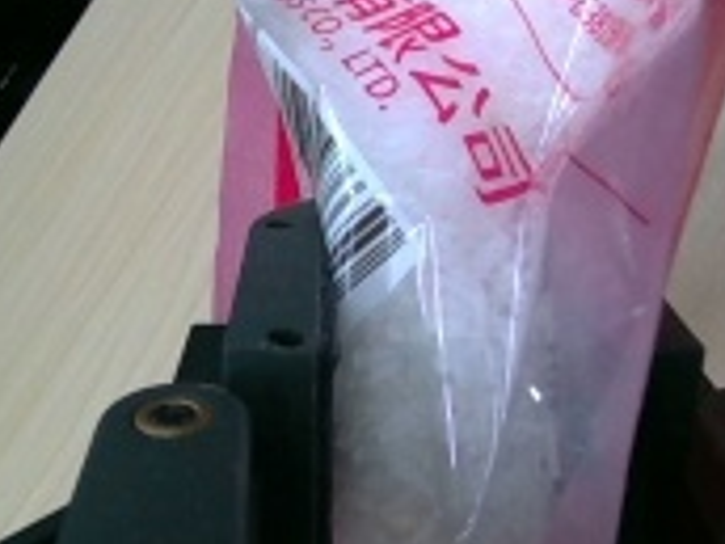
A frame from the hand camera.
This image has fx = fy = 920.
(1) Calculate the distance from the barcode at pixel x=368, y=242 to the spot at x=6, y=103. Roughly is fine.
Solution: 1.66 m
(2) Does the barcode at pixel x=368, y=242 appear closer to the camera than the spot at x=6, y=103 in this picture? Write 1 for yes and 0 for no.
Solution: 1
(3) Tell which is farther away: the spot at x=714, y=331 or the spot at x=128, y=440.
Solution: The spot at x=714, y=331
